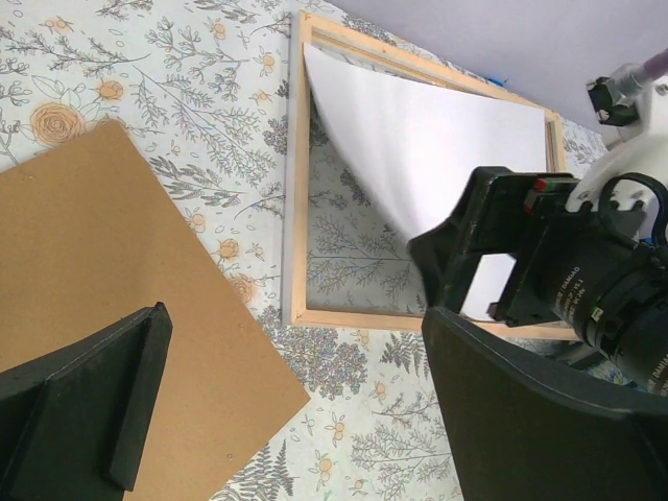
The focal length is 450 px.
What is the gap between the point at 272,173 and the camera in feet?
1.469

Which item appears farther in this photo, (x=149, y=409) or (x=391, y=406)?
(x=391, y=406)

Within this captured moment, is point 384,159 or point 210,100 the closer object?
point 210,100

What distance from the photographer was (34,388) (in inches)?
2.91

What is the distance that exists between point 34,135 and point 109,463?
0.338 m

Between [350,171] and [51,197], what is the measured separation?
292 mm

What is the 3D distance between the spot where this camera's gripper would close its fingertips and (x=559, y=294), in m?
0.173

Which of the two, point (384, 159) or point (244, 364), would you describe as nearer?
point (244, 364)

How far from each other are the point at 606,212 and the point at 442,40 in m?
0.427

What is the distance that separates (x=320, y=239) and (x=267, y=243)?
5.9 centimetres

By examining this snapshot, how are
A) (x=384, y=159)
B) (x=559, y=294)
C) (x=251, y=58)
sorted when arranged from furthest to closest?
(x=384, y=159)
(x=251, y=58)
(x=559, y=294)

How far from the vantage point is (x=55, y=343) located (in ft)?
1.046

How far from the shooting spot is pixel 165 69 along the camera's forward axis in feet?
1.341

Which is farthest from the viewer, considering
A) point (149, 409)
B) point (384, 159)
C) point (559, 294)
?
point (384, 159)

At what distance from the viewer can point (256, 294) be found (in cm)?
41.4

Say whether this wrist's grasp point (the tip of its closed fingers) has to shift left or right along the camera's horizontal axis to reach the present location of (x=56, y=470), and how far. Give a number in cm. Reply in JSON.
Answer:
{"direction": "left", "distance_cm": 3.8}

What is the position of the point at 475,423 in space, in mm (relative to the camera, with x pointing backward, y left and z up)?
(-108, -33, -41)

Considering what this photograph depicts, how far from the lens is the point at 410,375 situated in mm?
489

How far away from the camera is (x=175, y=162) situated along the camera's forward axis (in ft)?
1.305

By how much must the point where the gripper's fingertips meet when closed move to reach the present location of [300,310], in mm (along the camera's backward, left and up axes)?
(-263, 19, -35)

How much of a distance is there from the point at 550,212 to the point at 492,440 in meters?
0.184

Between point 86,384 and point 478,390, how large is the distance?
87mm

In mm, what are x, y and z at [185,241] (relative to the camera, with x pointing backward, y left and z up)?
(-385, 131, 8)

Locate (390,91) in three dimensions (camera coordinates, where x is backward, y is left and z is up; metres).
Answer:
(-0.551, -0.068, 0.193)

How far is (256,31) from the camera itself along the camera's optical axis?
0.469m

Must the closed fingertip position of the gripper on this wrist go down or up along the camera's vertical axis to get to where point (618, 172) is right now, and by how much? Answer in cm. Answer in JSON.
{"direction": "up", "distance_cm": 6.0}

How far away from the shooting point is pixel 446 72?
0.603 m
